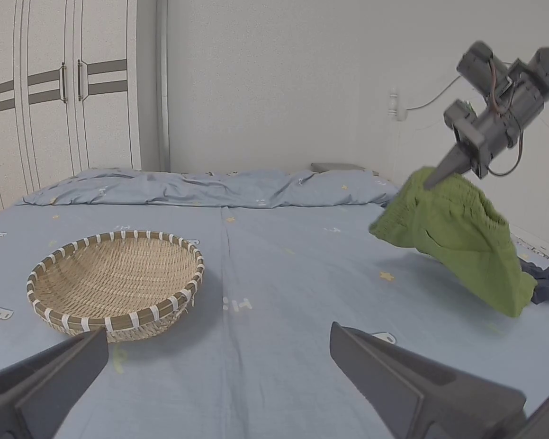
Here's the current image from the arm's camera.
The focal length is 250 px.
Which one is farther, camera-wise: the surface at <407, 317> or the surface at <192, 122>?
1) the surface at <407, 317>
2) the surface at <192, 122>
2
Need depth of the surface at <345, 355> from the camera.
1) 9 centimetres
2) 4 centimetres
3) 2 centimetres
1
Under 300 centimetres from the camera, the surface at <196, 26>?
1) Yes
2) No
1
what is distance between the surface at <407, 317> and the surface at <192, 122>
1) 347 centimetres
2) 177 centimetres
2
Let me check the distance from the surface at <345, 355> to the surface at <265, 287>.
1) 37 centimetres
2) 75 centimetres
1
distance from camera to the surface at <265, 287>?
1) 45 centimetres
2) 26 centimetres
1
